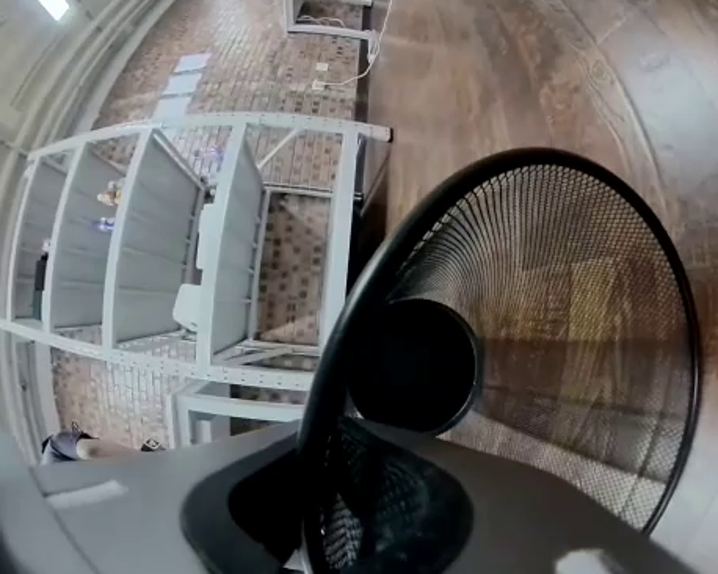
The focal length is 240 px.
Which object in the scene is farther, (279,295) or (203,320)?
(279,295)

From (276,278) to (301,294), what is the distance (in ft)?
0.568

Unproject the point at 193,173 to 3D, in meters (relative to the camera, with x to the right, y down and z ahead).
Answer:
(-0.921, -0.664, 1.096)

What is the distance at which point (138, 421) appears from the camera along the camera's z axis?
1.051m

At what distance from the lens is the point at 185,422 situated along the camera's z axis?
0.666 m

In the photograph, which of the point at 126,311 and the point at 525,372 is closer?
the point at 525,372

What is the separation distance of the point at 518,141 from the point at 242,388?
61.68 inches

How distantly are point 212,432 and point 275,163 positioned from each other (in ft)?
4.935

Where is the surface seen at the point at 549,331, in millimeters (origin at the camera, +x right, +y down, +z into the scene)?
(206, 45, 216)

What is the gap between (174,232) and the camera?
1032mm

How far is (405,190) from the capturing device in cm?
69.3

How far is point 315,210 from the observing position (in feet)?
4.518

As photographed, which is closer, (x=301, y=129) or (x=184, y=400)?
(x=184, y=400)

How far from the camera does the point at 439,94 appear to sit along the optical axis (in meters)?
0.476

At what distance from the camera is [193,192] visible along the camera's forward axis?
3.836 feet

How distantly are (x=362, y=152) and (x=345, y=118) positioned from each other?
310mm

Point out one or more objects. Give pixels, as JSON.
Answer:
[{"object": "wood floor", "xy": [577, 35]}, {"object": "wastebasket", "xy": [577, 301]}]

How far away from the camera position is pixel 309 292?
4.410ft
